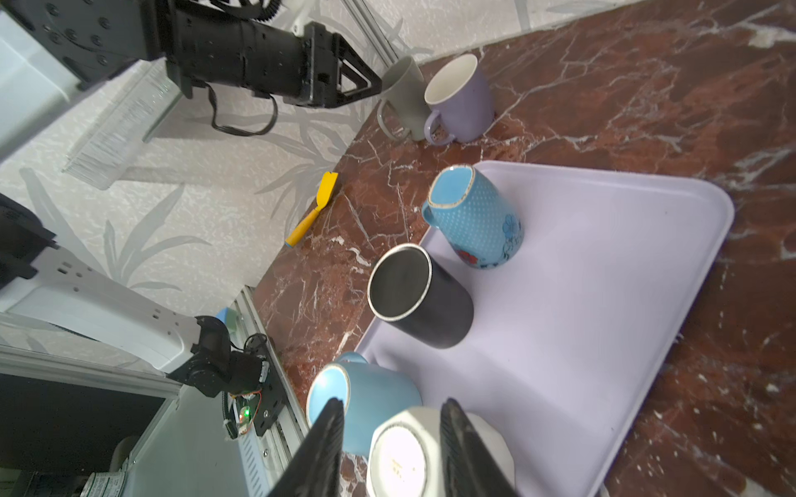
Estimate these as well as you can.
(1) To get to the lilac tray @ x=581, y=309, must the black mug @ x=418, y=299 move right or left in the picture? Format: JSON
Solution: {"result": "right"}
(2) to bring the black mug @ x=418, y=299 to the lavender mug @ x=457, y=95, closer to camera or farther from camera? Format: JSON
Solution: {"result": "farther"}
(3) In the image, to move the lavender mug @ x=457, y=95 to the lilac tray @ x=581, y=309, is the direction down or up? Format: JSON
Solution: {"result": "down"}
(4) If the robot picked up the lavender mug @ x=457, y=95, would it need to carry it left or right to reach the lilac tray @ x=581, y=309? Format: JSON
Solution: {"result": "right"}
(5) Which direction in the image, down or up, should the lavender mug @ x=457, y=95 be moved toward the black mug @ x=418, y=299? Format: JSON
Solution: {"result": "down"}
(6) The lilac tray @ x=581, y=309 is staying where it is; to get the lavender mug @ x=457, y=95 there, must it go farther from the camera or closer to it? Format: JSON
Solution: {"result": "closer"}
